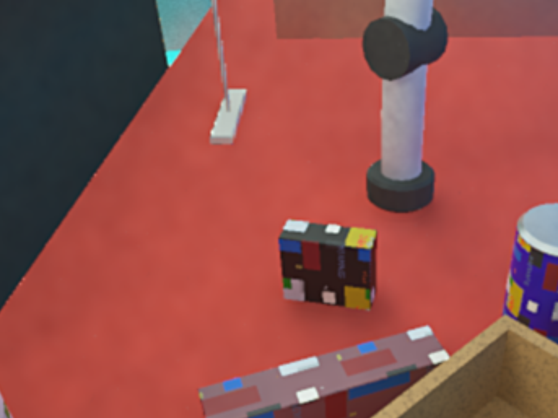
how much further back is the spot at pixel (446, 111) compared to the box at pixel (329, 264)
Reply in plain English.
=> 370 millimetres more distance.
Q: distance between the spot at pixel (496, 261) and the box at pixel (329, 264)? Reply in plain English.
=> 186 millimetres
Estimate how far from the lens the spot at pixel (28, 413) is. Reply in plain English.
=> That's 526 millimetres.
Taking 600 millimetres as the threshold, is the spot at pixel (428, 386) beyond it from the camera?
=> no
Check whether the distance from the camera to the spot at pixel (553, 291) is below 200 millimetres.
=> no
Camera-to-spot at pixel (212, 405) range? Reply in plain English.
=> 458 millimetres or so.
